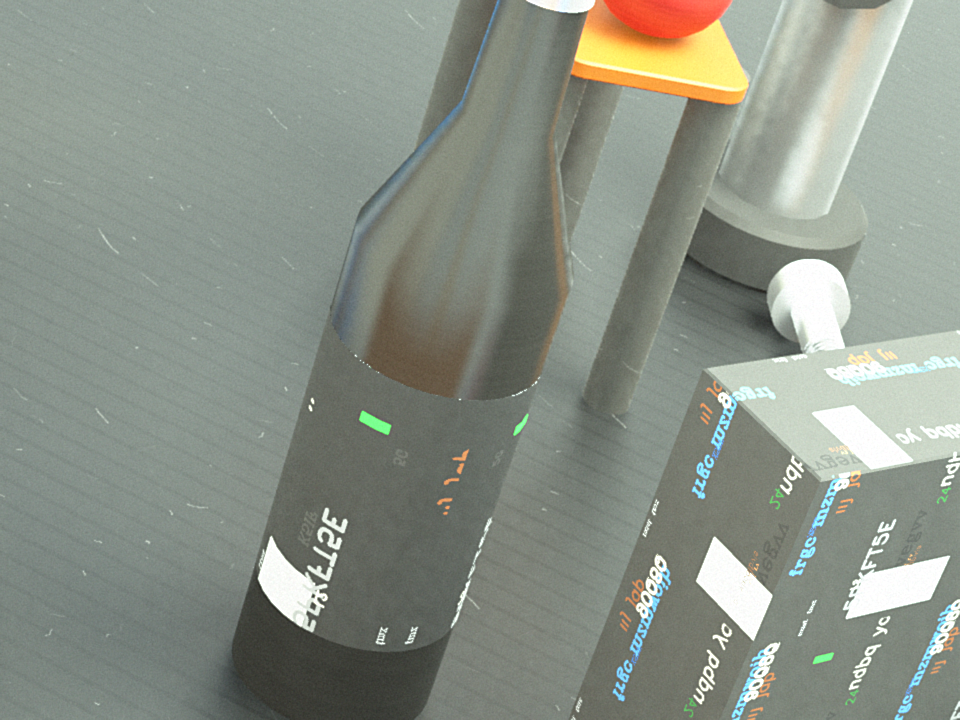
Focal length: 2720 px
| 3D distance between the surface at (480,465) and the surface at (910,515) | 15 centimetres |
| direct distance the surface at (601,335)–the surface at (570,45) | 41 centimetres |
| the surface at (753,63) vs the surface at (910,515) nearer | The surface at (910,515) |
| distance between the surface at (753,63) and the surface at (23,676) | 75 centimetres |
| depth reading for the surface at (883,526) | 88 centimetres |
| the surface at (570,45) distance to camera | 86 centimetres |
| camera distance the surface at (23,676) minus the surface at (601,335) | -31 centimetres |
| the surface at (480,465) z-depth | 92 centimetres |
